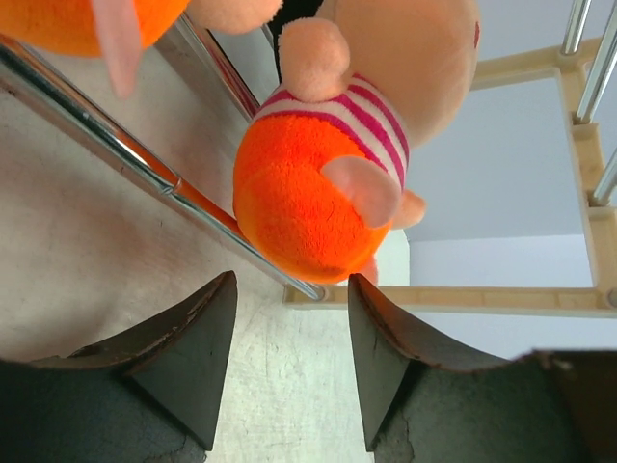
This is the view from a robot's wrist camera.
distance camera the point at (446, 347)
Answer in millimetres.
Approx. 76mm
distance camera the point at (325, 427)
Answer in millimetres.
Approx. 321mm
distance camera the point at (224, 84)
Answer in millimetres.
Approx. 161mm
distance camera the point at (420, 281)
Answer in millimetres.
Approx. 920mm
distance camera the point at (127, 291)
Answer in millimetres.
Approx. 141mm
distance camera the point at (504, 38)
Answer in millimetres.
Approx. 416mm
